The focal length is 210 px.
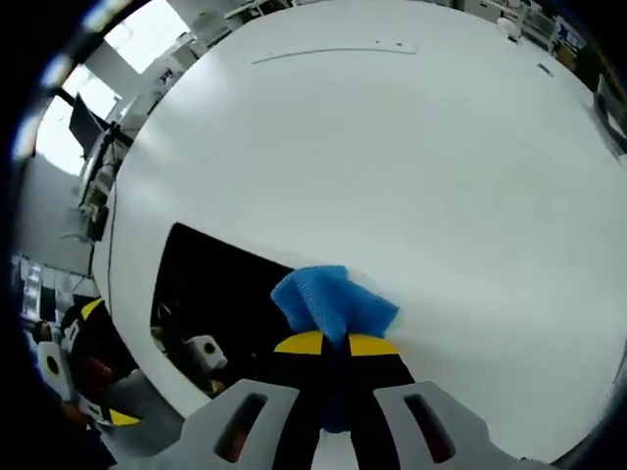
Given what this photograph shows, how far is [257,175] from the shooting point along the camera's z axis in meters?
0.18

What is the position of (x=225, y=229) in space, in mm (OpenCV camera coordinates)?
(-93, -9, 175)

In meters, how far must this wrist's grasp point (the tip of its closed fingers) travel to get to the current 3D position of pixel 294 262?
0.06

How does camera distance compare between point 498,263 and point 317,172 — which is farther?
point 317,172

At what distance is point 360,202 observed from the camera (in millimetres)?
152

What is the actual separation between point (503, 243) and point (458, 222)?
1.77 inches

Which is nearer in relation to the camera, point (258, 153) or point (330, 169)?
point (330, 169)

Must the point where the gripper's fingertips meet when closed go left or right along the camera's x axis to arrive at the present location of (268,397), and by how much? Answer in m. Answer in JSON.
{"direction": "left", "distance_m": 0.030}

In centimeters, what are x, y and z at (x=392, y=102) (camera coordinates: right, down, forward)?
(6.7, -14.0, 17.0)

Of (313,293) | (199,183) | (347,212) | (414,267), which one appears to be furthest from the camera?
(199,183)

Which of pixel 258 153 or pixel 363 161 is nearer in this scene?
pixel 363 161

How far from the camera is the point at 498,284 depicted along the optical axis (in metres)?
0.11

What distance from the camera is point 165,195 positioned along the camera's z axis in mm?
222

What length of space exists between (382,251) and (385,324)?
0.05 metres

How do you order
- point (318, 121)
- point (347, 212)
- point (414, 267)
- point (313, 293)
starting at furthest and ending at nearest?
1. point (318, 121)
2. point (347, 212)
3. point (414, 267)
4. point (313, 293)

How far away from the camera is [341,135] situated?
0.17m

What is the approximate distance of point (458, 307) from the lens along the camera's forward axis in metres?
0.12

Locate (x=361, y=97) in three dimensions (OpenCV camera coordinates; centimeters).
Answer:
(3.7, -15.1, 18.0)

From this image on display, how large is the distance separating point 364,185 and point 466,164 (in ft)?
0.31

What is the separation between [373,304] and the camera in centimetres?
11.2

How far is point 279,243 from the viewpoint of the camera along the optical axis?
0.522 ft

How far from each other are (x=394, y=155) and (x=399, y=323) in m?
0.13

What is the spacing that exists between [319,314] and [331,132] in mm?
156

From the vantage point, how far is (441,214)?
0.14 metres

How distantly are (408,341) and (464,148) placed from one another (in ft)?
0.55

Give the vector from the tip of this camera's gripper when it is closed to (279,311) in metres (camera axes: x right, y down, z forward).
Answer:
(-0.046, -0.002, 0.014)

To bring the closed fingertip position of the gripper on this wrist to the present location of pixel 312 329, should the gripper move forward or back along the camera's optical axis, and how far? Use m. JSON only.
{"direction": "back", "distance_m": 0.018}
